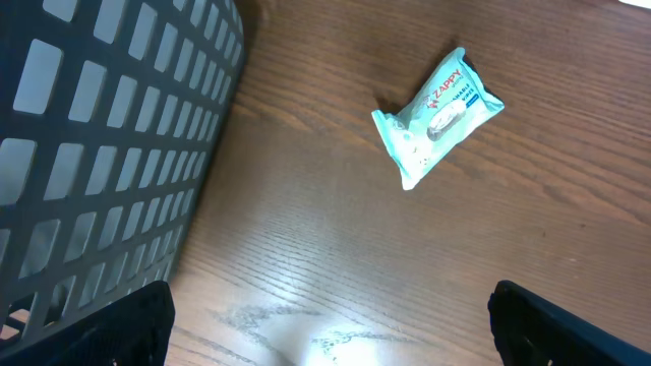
Using the gripper's own axes, the move from the fingertips to the grey basket at (120, 67) is 10.0 cm left, 5.3 cm up and 9.6 cm forward.
The packet at (455, 105) lies to the gripper's right.
The distance between the camera and the packet at (455, 105) comes out to 29.6 cm.
